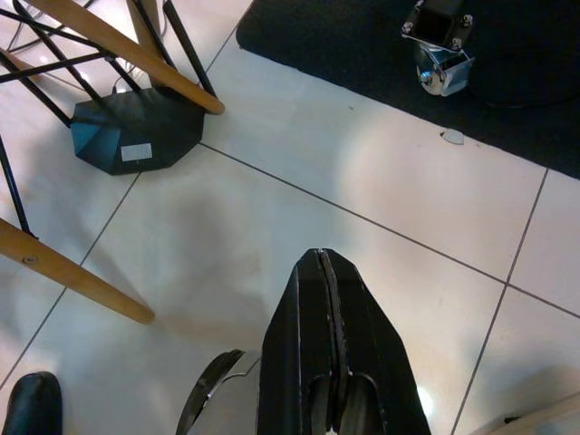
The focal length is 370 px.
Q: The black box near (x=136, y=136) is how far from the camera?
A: 25.7 inches
